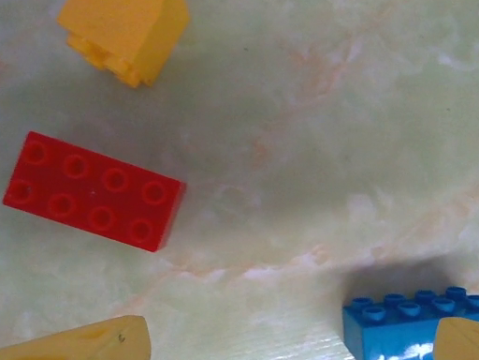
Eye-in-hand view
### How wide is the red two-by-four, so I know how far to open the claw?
About 3.1 cm.

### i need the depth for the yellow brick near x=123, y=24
About 13.9 cm.

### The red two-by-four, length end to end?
About 6.4 cm.

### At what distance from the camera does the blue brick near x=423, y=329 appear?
About 15.3 cm.

